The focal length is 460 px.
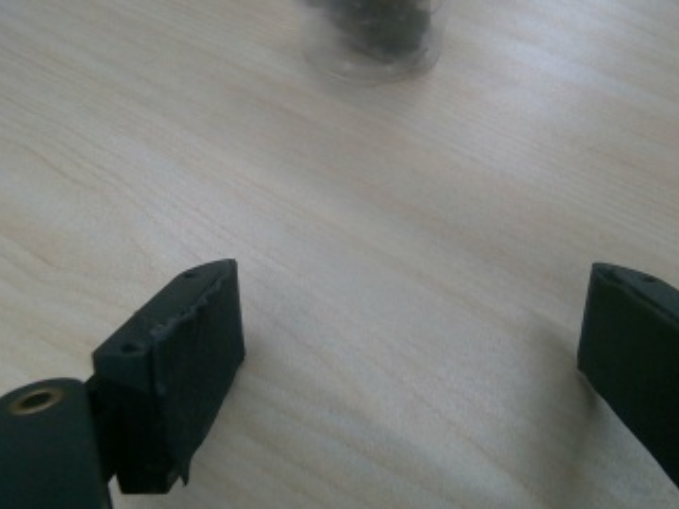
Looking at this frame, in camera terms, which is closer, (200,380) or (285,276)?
(200,380)

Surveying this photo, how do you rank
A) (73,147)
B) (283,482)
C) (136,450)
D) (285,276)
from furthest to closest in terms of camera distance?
(73,147) > (285,276) > (283,482) > (136,450)

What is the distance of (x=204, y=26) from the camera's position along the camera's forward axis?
6.50 inches

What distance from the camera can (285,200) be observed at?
0.418 ft

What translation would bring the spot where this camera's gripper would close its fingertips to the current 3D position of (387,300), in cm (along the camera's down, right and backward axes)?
(0.5, -0.4, -0.1)

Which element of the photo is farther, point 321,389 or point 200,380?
point 321,389

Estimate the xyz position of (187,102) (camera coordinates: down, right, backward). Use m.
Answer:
(-0.047, -0.047, -0.146)

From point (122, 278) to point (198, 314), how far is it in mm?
54

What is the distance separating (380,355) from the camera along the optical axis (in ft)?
0.349

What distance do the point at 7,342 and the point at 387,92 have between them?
0.402 ft

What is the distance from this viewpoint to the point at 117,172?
0.133 metres

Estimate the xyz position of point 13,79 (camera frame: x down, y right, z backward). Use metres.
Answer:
(-0.056, -0.103, -0.153)

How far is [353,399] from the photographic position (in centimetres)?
10.2

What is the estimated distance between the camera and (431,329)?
0.357 ft

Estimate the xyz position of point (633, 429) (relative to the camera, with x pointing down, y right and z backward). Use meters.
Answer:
(0.029, 0.049, -0.073)

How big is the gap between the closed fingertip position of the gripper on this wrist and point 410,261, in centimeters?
0.8

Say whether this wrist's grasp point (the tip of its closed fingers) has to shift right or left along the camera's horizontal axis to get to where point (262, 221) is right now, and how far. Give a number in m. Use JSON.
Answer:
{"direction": "left", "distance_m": 0.036}

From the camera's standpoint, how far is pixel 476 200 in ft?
0.414

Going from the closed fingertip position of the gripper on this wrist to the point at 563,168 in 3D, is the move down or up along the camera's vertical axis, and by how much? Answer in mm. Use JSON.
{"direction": "up", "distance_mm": 32}

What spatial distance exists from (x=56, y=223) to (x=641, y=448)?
0.151 metres

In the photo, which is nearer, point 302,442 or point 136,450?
point 136,450

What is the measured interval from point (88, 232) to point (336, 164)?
0.068m

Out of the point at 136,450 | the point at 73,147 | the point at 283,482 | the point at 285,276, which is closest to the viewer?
the point at 136,450

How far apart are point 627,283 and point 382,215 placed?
6.4 cm

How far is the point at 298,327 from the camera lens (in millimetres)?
110

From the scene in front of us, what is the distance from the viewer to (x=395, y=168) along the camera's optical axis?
0.434ft

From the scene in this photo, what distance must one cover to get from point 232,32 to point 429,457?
0.487 feet
